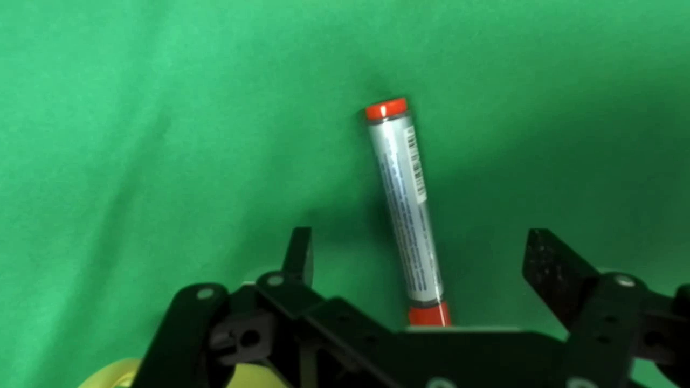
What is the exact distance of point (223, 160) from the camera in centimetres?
16.8

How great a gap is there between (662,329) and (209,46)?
17.9 cm

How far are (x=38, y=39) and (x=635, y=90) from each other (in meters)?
0.250

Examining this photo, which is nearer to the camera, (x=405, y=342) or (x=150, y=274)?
(x=405, y=342)

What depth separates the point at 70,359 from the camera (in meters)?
0.182

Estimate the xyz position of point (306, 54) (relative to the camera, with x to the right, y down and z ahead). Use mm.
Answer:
(-16, -57, 161)

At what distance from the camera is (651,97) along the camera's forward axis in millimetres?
181

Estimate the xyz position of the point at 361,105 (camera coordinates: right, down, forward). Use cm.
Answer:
(0.6, -3.8, 16.8)

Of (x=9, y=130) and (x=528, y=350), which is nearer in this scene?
(x=528, y=350)

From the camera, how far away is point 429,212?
0.173m

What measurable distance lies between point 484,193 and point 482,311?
62 mm

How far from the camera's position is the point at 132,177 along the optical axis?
0.544 ft

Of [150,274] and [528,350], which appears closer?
[528,350]

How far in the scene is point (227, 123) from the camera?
0.539 feet

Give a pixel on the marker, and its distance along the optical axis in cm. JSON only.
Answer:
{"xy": [407, 209], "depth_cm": 16.5}

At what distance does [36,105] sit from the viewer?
156 mm

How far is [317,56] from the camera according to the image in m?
0.162

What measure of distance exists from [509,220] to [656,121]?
0.267 ft
